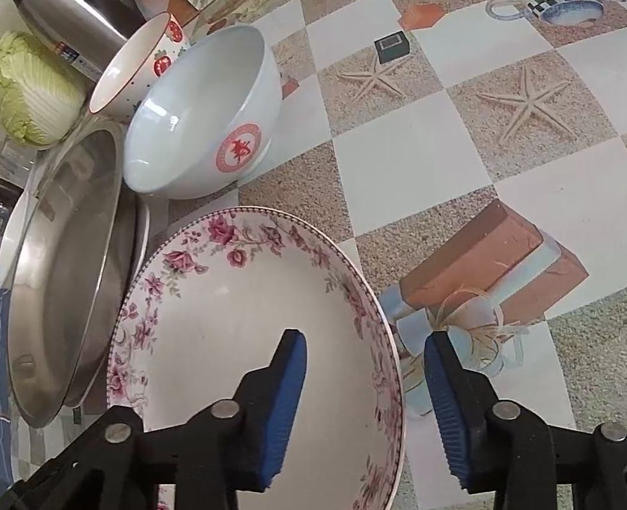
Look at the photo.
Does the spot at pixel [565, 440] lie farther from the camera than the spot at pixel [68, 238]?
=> No.
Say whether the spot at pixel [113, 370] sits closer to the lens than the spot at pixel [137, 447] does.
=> No.
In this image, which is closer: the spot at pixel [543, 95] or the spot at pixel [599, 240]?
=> The spot at pixel [599, 240].
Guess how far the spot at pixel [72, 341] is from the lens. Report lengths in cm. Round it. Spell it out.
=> Twenty-three centimetres.
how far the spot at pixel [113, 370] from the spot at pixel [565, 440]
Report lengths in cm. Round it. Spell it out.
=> Twenty-two centimetres.
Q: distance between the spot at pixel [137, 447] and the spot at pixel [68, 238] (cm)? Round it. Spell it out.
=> Twenty-nine centimetres.
